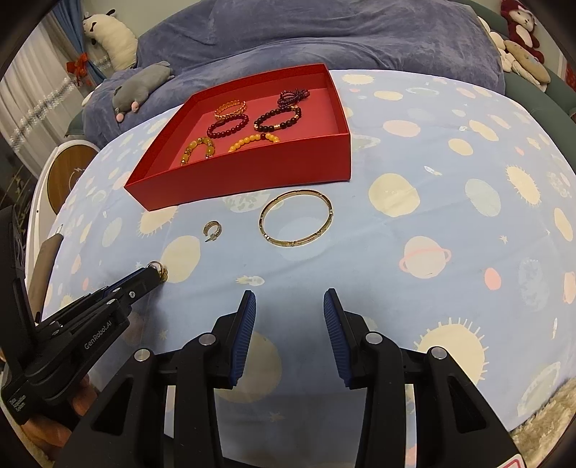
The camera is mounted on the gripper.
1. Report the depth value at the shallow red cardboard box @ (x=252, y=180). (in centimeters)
19.5 centimeters
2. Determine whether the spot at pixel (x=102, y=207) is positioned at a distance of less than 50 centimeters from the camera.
yes
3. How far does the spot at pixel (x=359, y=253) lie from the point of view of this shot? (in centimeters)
15.7 centimeters
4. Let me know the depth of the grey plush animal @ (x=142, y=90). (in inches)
30.2 inches
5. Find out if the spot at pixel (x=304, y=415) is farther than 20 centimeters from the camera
no
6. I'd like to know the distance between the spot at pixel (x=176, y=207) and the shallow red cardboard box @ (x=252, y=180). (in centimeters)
10.0 centimeters
